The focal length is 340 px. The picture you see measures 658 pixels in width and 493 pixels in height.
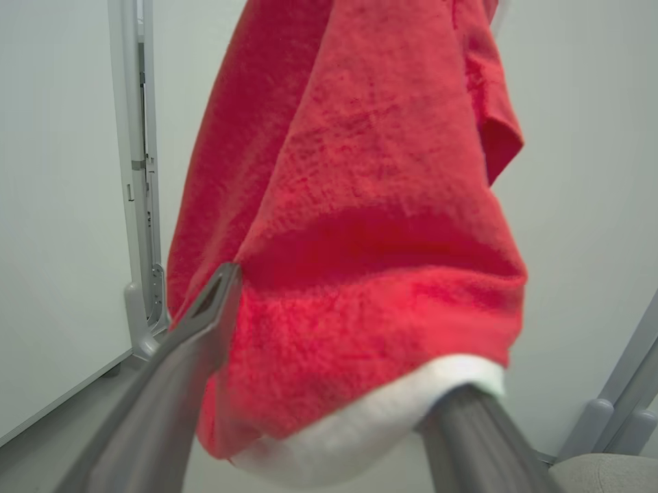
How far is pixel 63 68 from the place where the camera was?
459 mm

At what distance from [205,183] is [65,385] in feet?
2.342

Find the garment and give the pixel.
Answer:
[351,170]

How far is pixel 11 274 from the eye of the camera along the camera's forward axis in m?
0.458

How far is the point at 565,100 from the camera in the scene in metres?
0.501

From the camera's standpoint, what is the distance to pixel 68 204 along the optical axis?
52.0 centimetres

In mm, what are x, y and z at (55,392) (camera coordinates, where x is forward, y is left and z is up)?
(573, 517, -278)

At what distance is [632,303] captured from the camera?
561 mm

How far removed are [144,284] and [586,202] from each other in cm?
89.7

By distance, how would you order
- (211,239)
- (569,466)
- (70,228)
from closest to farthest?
(211,239), (569,466), (70,228)

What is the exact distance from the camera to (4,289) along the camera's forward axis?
45.1cm

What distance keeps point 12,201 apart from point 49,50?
0.230 meters

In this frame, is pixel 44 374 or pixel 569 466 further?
pixel 44 374

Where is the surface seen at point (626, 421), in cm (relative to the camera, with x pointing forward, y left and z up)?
(60.6, -51.8, -30.5)

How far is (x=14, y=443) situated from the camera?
0.564 metres

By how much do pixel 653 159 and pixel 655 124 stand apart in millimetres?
49

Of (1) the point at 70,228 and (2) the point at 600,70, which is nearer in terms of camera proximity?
(2) the point at 600,70

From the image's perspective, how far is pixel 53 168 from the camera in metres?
0.483
